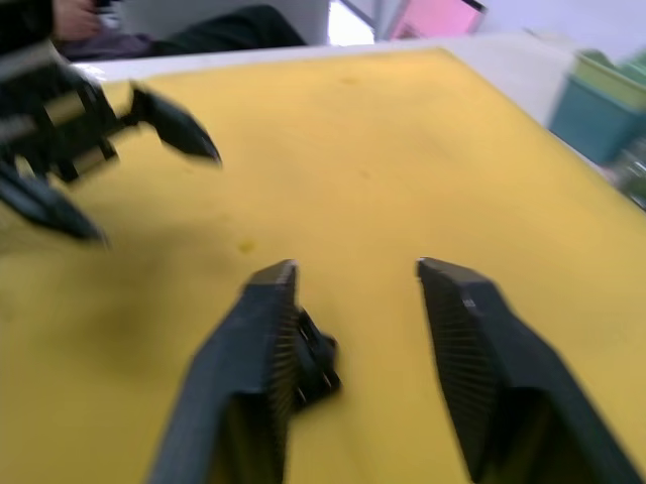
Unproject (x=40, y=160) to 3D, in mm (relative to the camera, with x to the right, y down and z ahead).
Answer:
(-154, -42, 211)

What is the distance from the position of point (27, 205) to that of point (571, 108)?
0.534m

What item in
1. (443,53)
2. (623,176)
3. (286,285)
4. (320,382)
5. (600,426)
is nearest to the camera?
(600,426)

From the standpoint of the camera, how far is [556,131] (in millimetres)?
479

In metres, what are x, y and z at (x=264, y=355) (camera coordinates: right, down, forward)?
(-0.009, 0.018, 0.062)

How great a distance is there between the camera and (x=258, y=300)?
0.241ft

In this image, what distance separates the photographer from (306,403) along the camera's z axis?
0.206 meters

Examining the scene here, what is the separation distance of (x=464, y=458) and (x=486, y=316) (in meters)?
0.029

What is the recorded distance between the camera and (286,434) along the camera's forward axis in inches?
2.81

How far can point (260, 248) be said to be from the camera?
0.283m

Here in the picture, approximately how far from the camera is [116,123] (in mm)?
241

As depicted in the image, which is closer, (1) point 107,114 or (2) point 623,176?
(1) point 107,114

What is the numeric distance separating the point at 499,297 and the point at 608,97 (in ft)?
1.587

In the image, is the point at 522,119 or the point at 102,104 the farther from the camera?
the point at 522,119

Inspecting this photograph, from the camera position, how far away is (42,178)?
0.213m

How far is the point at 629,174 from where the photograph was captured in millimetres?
388

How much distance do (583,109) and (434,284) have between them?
0.483 m

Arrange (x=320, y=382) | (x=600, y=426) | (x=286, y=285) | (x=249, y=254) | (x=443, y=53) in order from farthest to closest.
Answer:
(x=443, y=53) > (x=249, y=254) > (x=320, y=382) > (x=286, y=285) > (x=600, y=426)

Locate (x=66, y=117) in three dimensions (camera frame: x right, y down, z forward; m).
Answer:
(-0.142, -0.067, 0.214)

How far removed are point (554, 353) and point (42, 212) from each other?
21.9cm

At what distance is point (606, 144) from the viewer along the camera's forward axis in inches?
17.69

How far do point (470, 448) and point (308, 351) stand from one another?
0.145m

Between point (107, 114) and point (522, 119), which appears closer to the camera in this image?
point (107, 114)
